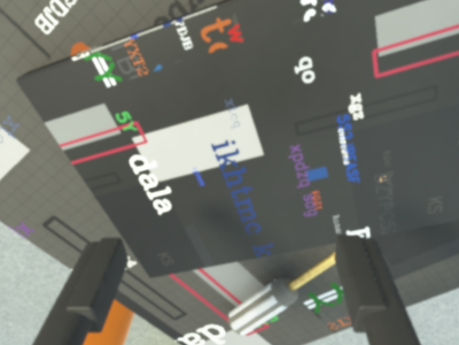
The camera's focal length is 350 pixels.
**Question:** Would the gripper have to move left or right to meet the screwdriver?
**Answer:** right

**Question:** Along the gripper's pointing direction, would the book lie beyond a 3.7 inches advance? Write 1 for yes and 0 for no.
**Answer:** 0

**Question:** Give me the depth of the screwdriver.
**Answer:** 9.6 inches

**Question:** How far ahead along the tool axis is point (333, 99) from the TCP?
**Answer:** 2.6 inches

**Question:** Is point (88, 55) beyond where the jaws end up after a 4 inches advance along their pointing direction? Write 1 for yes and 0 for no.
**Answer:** 0

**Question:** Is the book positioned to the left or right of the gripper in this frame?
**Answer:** right

